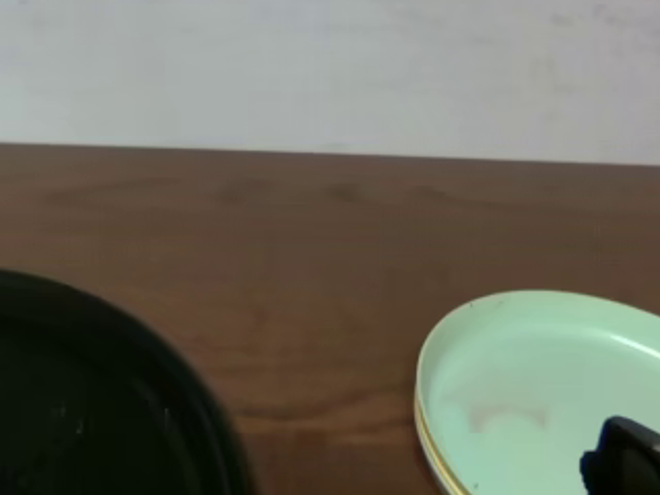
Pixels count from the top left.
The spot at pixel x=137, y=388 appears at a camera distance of 0.325 metres.
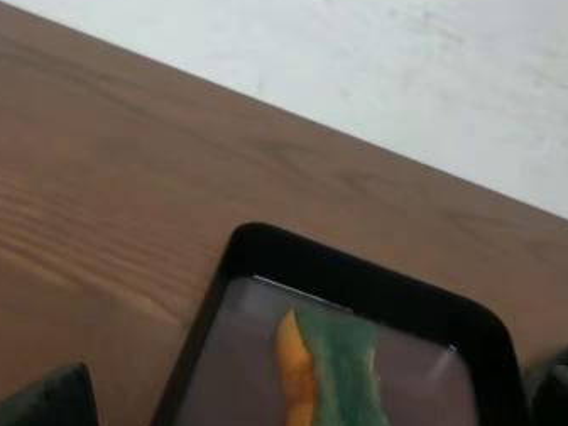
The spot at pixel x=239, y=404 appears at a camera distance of 0.286 metres.
